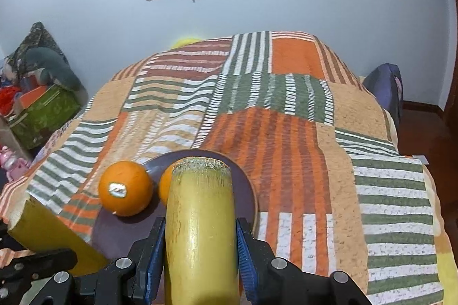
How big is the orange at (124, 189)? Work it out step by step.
True size ≈ 6.3 cm
Endpoints: (111, 212), (140, 164)
Size in pixels = √((140 − 111)² + (212 − 164)²) = 56 px
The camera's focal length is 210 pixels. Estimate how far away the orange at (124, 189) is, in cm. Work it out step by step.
Depth = focal length × true size / size in pixels = 210 × 6.3 / 56 = 23.6 cm
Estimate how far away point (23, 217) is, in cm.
10.5
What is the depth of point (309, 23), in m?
0.844
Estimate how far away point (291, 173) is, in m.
0.222
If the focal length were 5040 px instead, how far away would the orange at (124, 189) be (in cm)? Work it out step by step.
Depth = focal length × true size / size in pixels = 5040 × 6.3 / 56 = 567.0 cm
